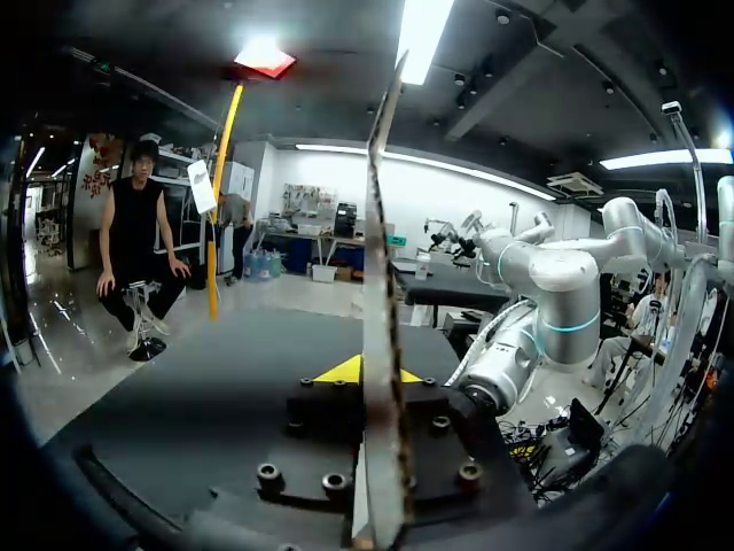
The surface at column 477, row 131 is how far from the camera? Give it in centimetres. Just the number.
391.6
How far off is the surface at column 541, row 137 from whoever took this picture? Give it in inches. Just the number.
125.9
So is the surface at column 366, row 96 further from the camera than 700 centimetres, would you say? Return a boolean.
False
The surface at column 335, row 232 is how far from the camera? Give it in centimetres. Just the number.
449.6
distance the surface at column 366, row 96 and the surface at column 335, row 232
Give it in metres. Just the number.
2.565
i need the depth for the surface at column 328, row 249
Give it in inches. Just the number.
178.7
